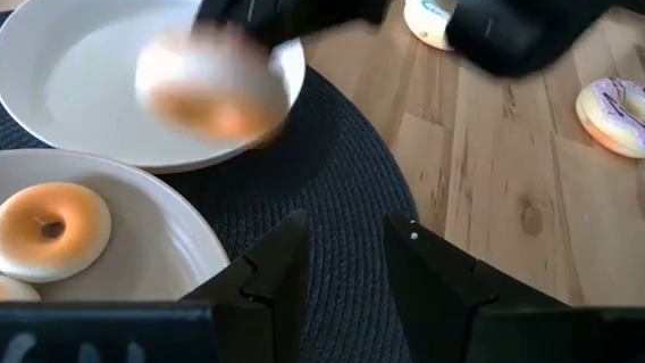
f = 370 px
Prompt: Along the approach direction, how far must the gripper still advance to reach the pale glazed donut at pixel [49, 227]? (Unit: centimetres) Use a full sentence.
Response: The approach-axis offset between the TCP and the pale glazed donut at pixel [49, 227] is 5.7 cm.

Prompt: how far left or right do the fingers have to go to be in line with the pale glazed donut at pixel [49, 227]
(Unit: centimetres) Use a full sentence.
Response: For the fingers to line up with the pale glazed donut at pixel [49, 227], the hand should shift 14.0 cm to the left.

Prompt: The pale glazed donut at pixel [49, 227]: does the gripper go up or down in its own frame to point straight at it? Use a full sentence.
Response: To aim directly at the pale glazed donut at pixel [49, 227], the end effector must shift, in its own frame, down.

